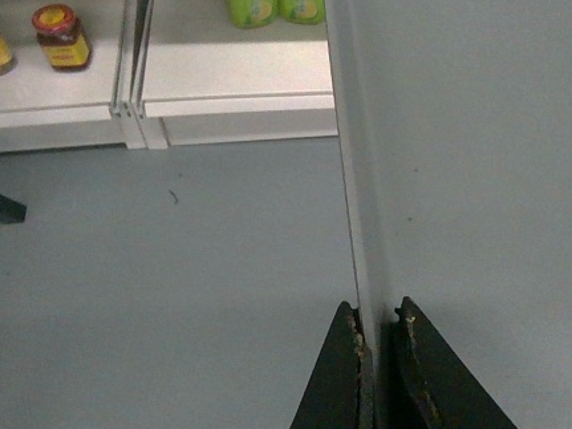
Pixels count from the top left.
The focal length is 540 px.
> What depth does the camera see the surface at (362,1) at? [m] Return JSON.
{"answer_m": 0.15}
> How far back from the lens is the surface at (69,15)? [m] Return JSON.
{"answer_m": 0.96}
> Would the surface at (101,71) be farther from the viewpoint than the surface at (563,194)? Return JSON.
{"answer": true}
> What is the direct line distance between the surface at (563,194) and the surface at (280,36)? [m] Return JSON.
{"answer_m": 1.02}
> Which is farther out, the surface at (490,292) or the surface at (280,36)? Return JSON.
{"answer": "surface at (280,36)"}
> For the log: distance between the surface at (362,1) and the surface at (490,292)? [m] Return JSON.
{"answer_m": 0.09}
